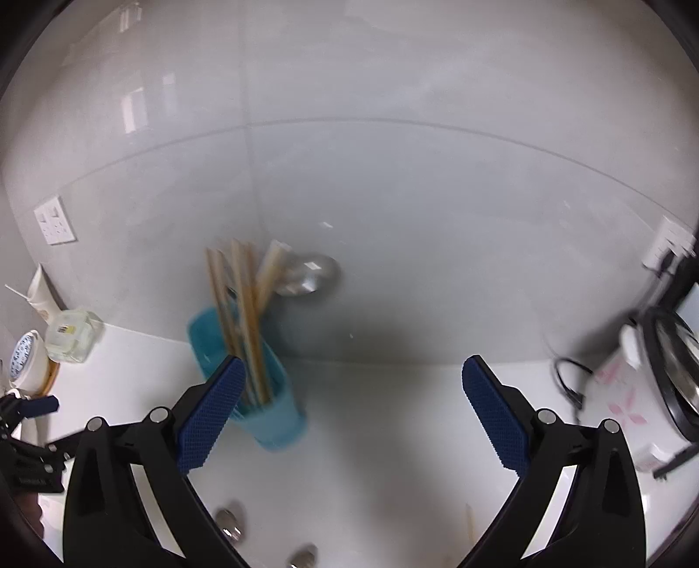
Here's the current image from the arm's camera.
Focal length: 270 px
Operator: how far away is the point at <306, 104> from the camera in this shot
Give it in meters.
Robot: 0.168 meters
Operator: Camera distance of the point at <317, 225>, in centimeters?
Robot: 24.3 centimeters
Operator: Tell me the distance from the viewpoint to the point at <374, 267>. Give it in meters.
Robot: 0.272 meters
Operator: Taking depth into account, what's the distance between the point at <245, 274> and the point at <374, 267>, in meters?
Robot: 0.130 meters
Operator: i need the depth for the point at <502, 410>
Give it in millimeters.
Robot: 74 millimeters
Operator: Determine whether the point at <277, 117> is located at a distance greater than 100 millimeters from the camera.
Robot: yes
